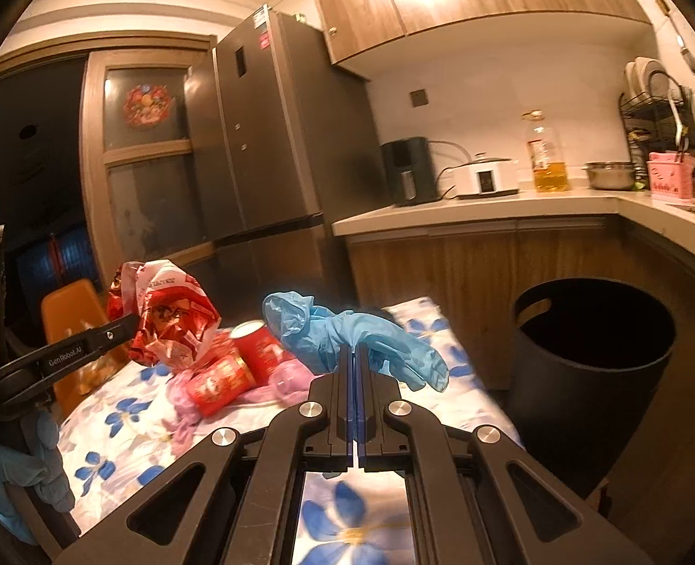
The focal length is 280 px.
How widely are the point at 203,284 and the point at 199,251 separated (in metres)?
0.176

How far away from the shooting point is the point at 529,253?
0.718 meters

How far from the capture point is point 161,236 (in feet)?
3.931

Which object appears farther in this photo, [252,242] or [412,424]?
[252,242]

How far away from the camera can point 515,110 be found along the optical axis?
965 millimetres

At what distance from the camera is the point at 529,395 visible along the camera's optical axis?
225 mm

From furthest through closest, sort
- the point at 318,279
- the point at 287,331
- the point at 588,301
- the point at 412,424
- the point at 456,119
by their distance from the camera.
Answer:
the point at 456,119
the point at 318,279
the point at 588,301
the point at 287,331
the point at 412,424

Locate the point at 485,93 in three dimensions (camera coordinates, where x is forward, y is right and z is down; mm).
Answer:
(1007, 652, -899)

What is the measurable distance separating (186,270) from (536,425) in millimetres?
1499

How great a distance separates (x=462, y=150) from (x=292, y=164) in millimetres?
815

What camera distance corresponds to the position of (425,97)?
3.842 feet

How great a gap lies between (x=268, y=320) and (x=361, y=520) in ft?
0.582

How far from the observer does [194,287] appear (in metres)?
0.200

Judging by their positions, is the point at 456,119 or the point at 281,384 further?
the point at 456,119

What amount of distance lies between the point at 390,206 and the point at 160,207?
1194 millimetres

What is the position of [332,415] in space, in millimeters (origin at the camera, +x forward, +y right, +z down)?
(85, -5, 43)

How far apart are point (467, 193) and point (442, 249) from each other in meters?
0.307

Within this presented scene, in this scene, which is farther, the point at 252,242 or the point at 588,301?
the point at 252,242

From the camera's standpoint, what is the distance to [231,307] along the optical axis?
1.461 metres

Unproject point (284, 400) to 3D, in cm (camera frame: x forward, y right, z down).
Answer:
(30.8, -7.5, 13.8)

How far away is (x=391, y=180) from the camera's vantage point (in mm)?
1181

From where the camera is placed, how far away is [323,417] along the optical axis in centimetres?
8.1

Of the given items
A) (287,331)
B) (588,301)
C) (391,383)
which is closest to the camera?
(391,383)
